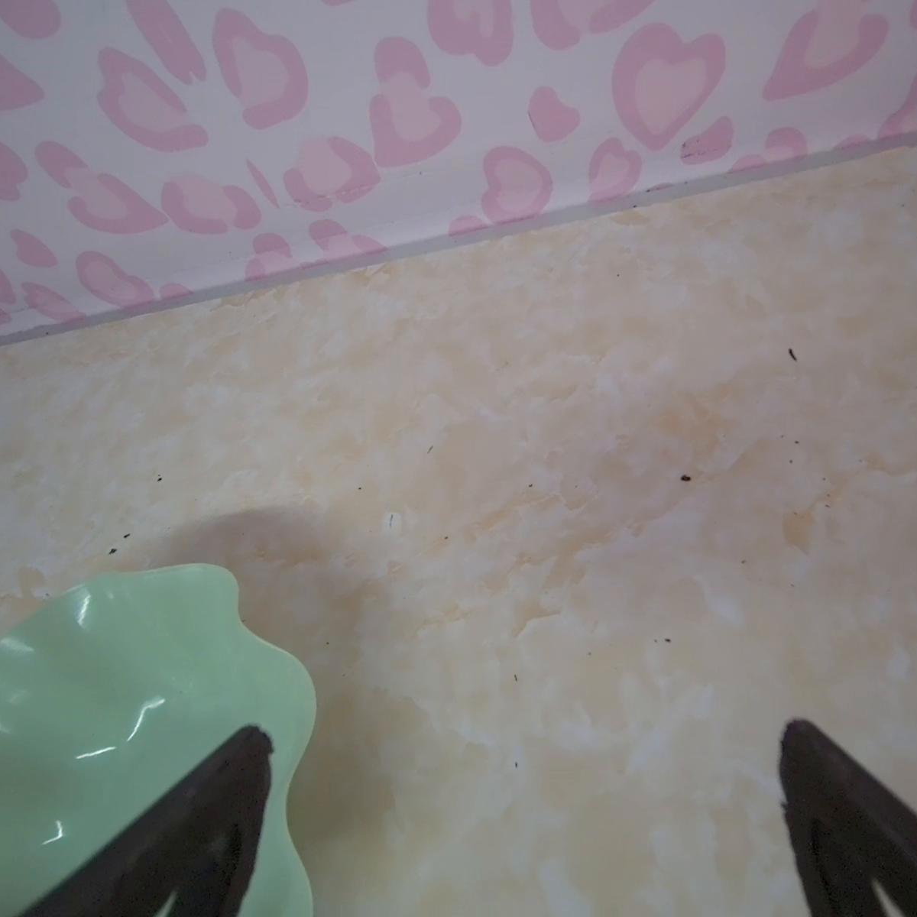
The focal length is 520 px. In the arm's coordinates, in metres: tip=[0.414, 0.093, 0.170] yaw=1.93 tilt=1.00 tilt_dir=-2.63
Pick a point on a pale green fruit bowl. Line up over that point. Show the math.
Pale green fruit bowl: at (124, 679)
Where the gripper would land: (601, 761)
Gap right in the picture ≈ -0.244 m
Gap up in the picture ≈ 0.037 m
Picture right, in the arm's axes = (cos(yaw), sin(yaw)) = (cos(1.93), sin(1.93)) = (-0.352, 0.936)
Picture up, in the arm's axes = (-sin(yaw), cos(yaw)) = (-0.936, -0.352)
Move = gap right × picture right + gap up × picture up = -0.244 × (-0.352, 0.936) + 0.037 × (-0.936, -0.352) = (0.051, -0.241) m
Goal = tip + move = (0.414, 0.093) + (0.051, -0.241) = (0.465, -0.148) m
Distance to move = √(0.051² + (-0.241)²) = 0.246 m
Lined up before the move (within 0.02 m)? 0.246 ≥ 0.02, so no
